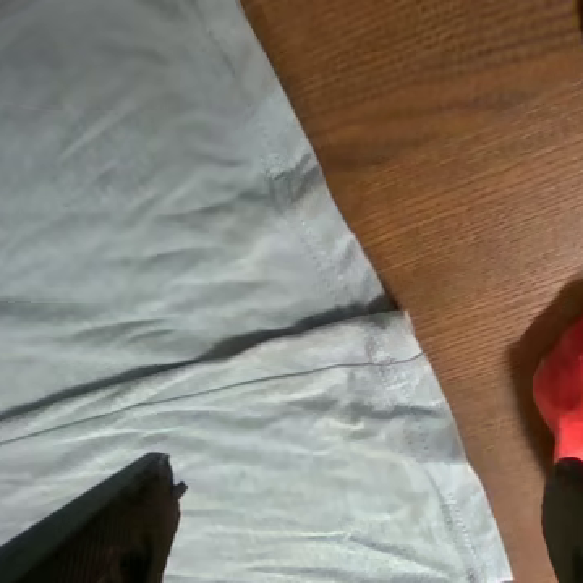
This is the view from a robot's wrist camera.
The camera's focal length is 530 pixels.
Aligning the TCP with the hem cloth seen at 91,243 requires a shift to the left.
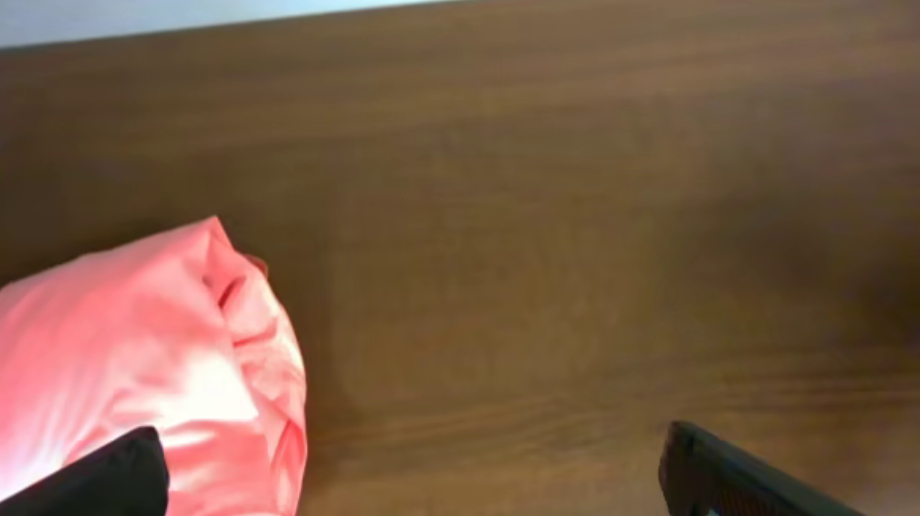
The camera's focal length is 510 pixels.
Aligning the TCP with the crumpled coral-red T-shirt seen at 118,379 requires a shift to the left.
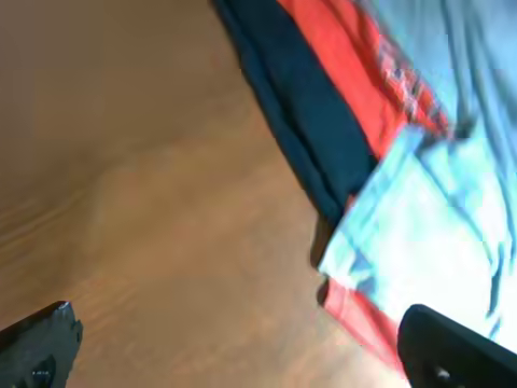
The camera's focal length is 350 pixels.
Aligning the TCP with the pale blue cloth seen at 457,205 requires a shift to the right.
